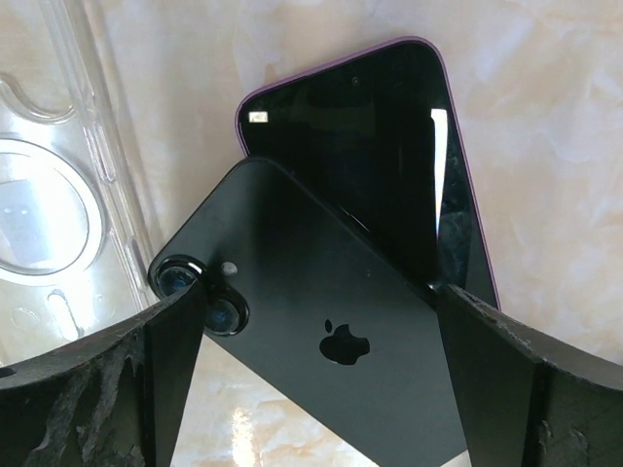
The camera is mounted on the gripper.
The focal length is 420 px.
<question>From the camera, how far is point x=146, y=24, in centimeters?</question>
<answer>Estimated at 13.7 centimeters.</answer>
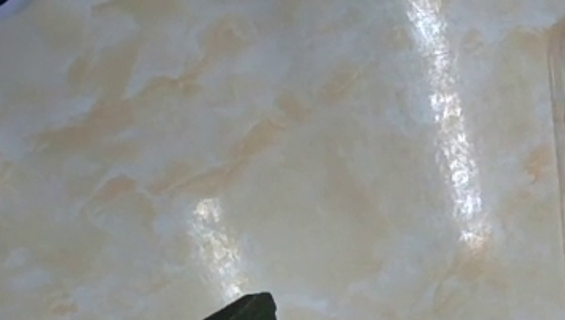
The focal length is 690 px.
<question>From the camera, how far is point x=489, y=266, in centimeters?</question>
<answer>Estimated at 27.7 centimeters.</answer>
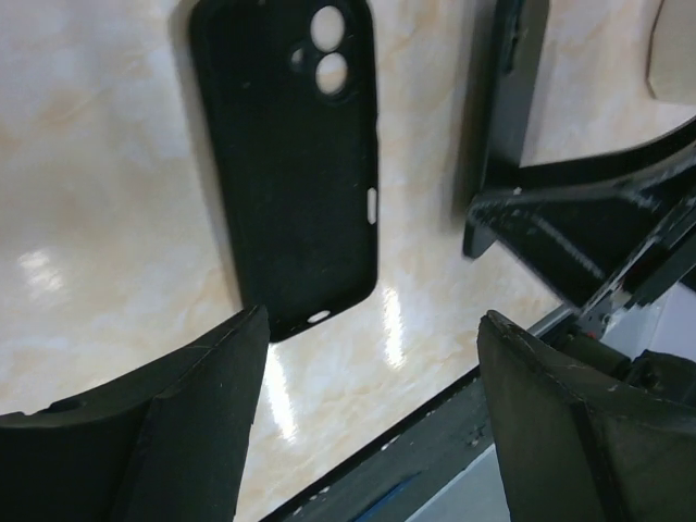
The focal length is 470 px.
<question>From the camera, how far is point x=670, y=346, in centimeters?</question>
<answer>Estimated at 70.0 centimeters.</answer>
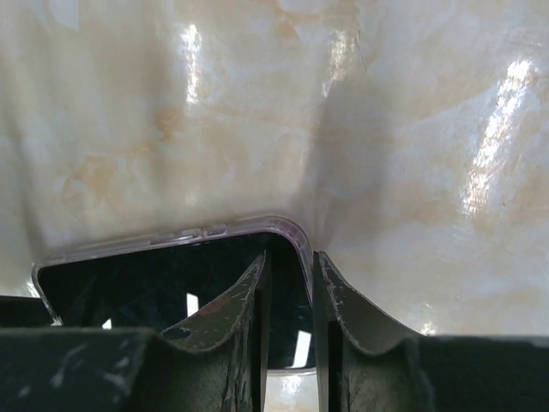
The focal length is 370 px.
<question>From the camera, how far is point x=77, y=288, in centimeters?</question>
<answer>Estimated at 19.5 centimeters.</answer>
